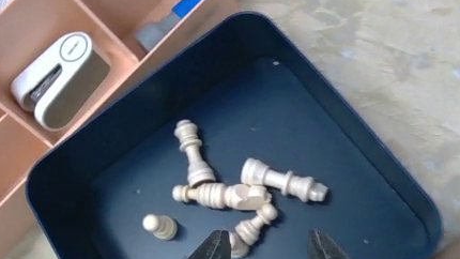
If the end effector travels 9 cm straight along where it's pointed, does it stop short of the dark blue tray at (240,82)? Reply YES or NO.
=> YES
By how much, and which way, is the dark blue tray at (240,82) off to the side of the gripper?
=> 2 cm left.
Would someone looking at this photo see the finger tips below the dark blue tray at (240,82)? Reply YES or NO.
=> YES.
